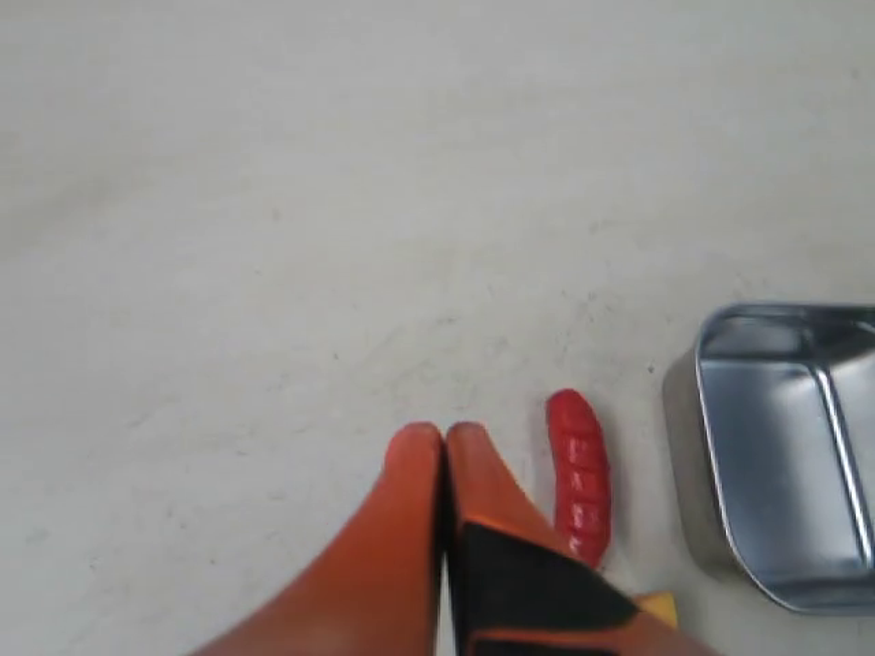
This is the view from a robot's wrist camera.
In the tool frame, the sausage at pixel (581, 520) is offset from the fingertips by 0.068 metres right, 0.141 metres down and 0.164 metres forward.
